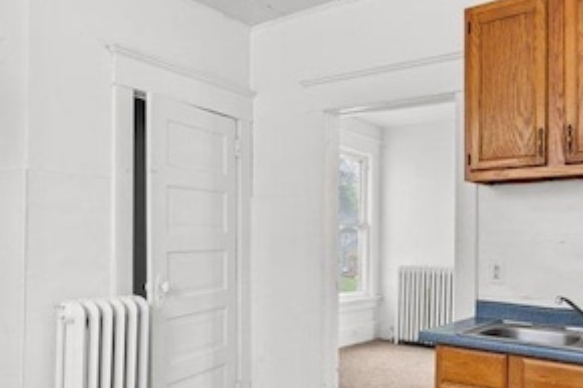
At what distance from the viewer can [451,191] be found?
645 cm

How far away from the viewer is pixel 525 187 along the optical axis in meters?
2.75

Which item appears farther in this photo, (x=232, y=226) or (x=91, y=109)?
(x=232, y=226)

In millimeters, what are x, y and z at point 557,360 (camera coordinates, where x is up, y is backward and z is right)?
(-619, -1994, 990)

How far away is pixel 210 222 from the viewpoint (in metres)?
3.57

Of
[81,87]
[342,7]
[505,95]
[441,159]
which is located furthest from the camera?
[441,159]

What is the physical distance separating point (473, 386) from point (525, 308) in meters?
0.68

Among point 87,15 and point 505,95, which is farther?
point 87,15

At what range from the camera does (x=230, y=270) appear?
12.2 feet

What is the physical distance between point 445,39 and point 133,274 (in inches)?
89.5

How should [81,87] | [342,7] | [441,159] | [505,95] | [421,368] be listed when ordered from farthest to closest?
1. [441,159]
2. [421,368]
3. [342,7]
4. [81,87]
5. [505,95]

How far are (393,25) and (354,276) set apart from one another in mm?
4093

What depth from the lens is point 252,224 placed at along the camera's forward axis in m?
3.90

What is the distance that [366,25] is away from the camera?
3447 millimetres

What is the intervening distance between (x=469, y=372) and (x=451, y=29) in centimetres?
184

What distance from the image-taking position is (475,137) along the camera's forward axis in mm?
2597

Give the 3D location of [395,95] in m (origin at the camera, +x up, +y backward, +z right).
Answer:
(0.57, -3.28, 0.61)

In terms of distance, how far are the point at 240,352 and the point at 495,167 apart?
7.05 feet

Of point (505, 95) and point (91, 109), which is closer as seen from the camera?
point (505, 95)

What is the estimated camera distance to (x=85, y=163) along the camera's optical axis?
117 inches

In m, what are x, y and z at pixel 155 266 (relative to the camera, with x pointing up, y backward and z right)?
(-0.41, -3.20, -0.76)

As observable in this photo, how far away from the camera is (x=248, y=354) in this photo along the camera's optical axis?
12.6 feet

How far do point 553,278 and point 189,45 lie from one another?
98.5 inches
